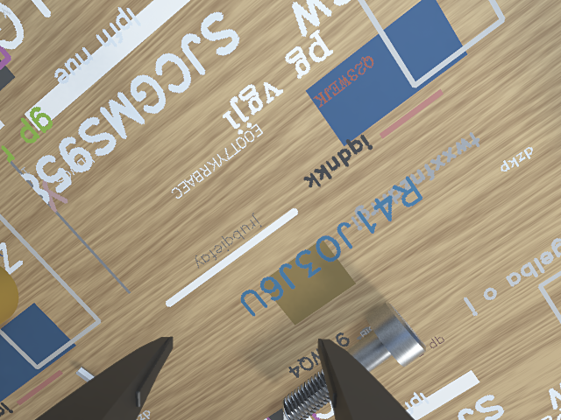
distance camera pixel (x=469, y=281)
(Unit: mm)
Around 212 mm.
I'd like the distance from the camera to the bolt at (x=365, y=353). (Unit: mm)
It's about 193 mm away.
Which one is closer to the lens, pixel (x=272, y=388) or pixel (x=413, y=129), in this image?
Closer: pixel (x=413, y=129)
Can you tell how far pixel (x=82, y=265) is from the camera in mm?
It's roughly 208 mm from the lens.
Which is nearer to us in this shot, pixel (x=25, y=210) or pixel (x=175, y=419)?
Pixel (x=25, y=210) is closest.
